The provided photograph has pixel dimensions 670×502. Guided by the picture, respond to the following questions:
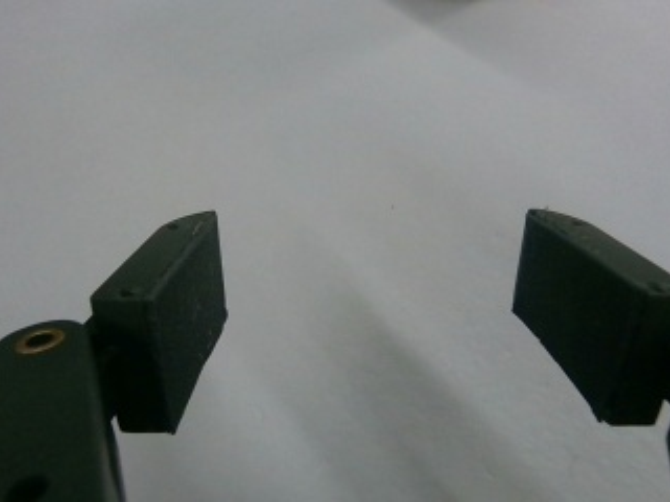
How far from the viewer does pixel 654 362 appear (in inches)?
2.87

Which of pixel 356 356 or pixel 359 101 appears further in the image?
pixel 359 101

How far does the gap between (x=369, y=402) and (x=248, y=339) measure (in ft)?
0.14

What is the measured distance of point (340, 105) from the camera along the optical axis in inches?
8.08

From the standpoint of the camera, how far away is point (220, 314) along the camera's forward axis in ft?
0.34

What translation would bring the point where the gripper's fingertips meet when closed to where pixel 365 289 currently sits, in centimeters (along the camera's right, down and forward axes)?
(0.1, 0.7, 4.4)

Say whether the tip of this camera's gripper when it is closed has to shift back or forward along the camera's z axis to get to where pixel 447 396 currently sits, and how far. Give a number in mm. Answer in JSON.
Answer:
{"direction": "forward", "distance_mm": 25}

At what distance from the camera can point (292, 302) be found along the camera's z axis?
0.506 ft

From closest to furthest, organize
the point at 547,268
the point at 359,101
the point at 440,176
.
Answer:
the point at 547,268, the point at 440,176, the point at 359,101

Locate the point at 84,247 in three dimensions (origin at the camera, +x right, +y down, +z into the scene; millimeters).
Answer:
(-91, -1, 166)

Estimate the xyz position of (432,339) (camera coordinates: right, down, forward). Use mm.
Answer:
(31, 29, 146)

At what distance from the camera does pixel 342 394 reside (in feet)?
0.45

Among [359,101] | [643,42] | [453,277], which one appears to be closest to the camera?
[453,277]

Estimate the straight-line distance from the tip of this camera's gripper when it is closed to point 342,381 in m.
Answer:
0.04

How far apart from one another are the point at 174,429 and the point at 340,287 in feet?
0.28

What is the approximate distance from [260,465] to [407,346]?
5.6 centimetres

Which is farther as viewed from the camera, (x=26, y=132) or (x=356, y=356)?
(x=26, y=132)

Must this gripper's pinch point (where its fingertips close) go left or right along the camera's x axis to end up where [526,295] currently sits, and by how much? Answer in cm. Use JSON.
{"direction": "right", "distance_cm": 3.3}

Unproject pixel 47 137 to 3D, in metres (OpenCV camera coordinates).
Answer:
(-0.124, -0.049, 0.196)

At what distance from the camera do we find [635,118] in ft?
0.66

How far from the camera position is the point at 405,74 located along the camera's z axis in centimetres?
21.7

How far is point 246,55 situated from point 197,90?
0.03 m

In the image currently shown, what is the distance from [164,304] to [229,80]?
16.8 cm

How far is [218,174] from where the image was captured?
0.604 feet

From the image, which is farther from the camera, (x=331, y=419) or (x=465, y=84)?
(x=465, y=84)

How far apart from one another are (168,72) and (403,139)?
4.64 inches

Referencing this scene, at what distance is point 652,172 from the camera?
0.18 metres
